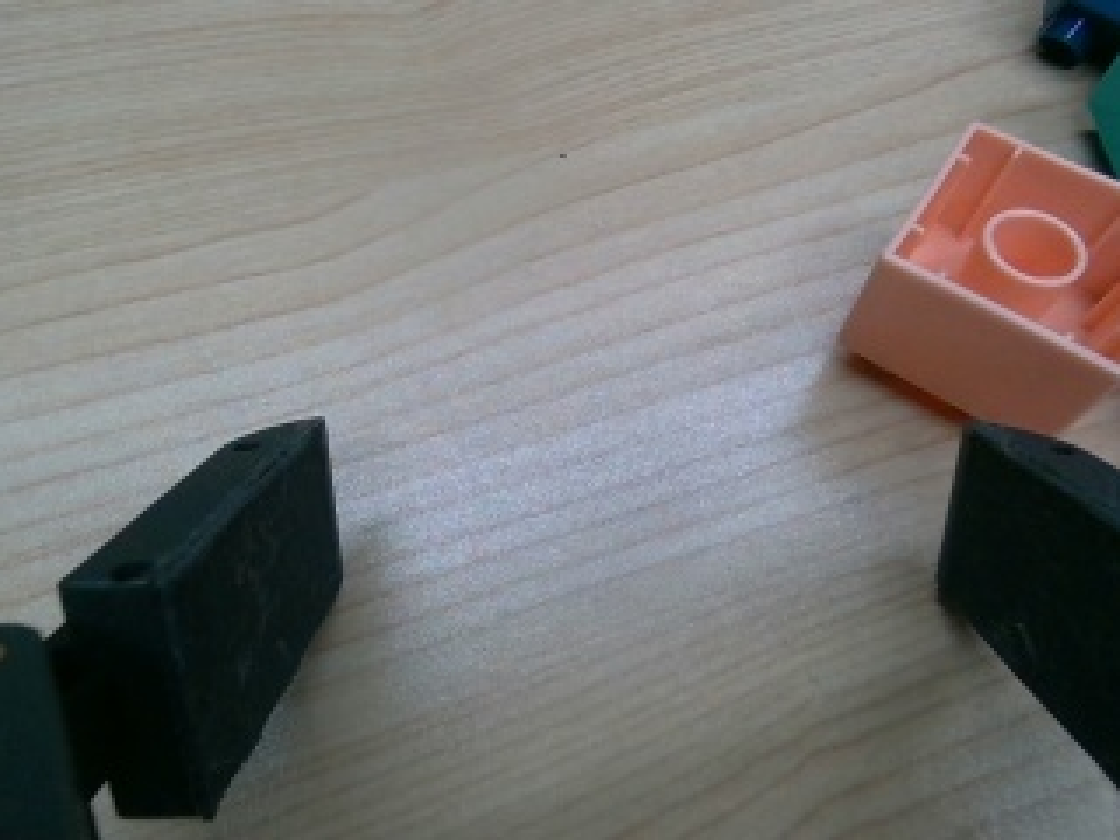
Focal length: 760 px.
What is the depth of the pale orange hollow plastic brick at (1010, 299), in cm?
10.5
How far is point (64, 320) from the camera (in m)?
0.121
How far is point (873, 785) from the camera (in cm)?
9.0
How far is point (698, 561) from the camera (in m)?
0.103
